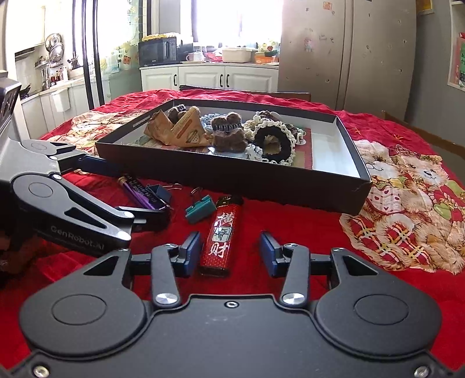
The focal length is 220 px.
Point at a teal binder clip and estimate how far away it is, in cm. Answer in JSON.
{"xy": [200, 208], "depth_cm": 18.5}
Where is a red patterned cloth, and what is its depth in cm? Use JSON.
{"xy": [406, 185], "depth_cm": 23.2}
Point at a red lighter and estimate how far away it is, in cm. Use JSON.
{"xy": [221, 235], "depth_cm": 16.2}
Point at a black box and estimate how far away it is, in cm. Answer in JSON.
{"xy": [261, 180], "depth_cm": 19.9}
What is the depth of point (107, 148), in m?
0.235
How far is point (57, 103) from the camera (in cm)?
202.1
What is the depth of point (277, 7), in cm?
152.5
